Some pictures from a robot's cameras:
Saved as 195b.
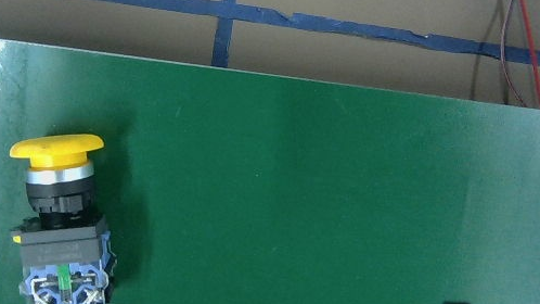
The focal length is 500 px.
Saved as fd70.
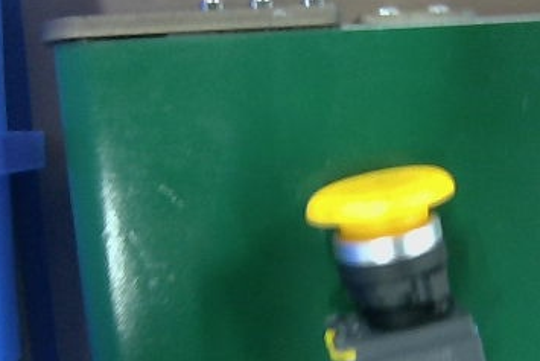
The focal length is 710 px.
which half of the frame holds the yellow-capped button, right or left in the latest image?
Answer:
Right
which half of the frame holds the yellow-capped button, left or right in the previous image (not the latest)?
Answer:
Left
